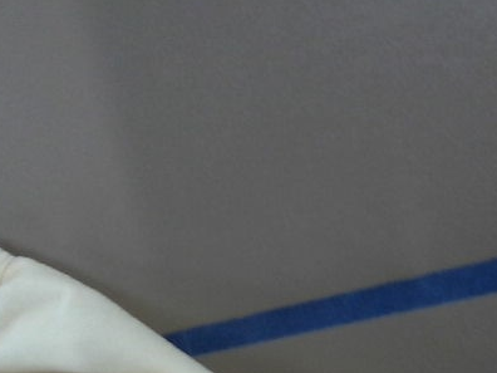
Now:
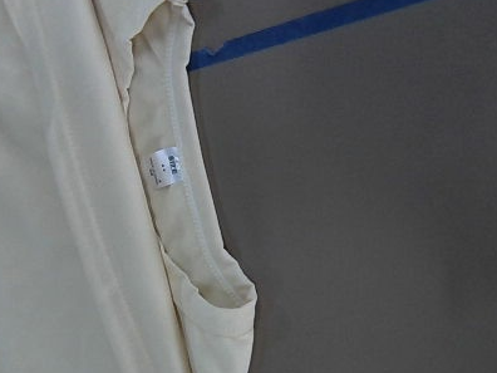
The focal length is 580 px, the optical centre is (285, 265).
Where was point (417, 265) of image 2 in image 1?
out of view
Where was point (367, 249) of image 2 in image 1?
out of view
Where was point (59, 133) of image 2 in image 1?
out of view
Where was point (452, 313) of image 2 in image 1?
out of view
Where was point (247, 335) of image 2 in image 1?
out of view
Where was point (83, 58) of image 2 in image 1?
out of view
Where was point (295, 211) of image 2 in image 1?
out of view
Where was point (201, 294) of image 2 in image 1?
out of view
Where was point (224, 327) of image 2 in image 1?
out of view
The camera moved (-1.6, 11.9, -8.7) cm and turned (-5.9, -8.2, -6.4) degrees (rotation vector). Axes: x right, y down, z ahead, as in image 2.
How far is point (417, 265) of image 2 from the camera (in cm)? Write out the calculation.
Same point in image 1: out of view, so can't triangulate
Depth by eye ≈ 28.1 cm
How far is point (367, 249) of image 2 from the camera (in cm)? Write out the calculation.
Same point in image 1: out of view, so can't triangulate
Depth by eye ≈ 29.1 cm
